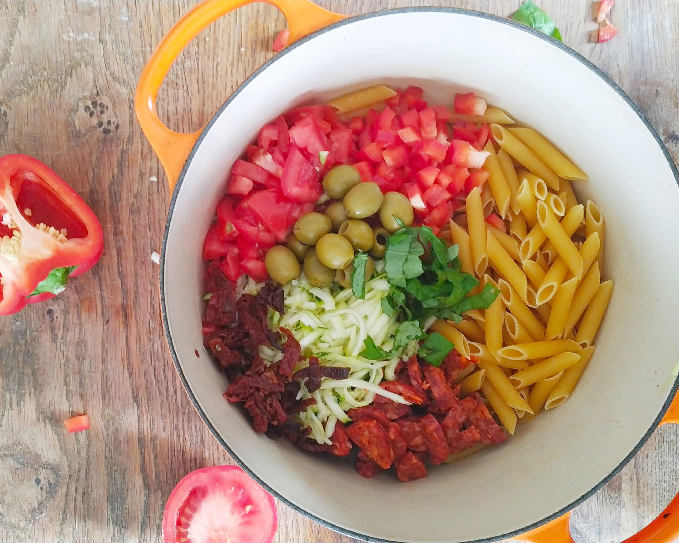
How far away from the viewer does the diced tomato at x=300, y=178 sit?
40.5 cm.
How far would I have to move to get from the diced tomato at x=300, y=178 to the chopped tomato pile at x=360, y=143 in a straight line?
About 4.5 cm, straight-line.
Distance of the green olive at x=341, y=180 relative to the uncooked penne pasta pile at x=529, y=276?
Straight line: 11.7 cm.
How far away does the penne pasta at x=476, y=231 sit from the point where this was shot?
40.8 cm or so.
